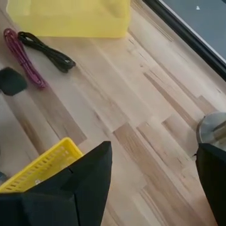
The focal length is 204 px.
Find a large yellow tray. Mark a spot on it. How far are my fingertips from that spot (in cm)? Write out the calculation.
Where the fingertips would meet: at (156, 149), depth ≈ 10.9 cm
Large yellow tray: at (68, 15), depth ≈ 43.4 cm
Ahead = object depth - fingertip depth = 43.4 - 10.9 = 32.5 cm
Right of the fingertips ≈ -15.8 cm
Down from the fingertips ≈ -23.0 cm
Total distance = √(ahead² + right² + down²) = √(32.5² + (-15.8)² + (-23.0)²) = 42.8 cm
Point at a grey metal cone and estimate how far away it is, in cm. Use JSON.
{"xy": [225, 128], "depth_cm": 36.3}
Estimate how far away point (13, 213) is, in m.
0.036
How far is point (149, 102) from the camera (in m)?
0.440
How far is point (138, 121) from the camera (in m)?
0.422
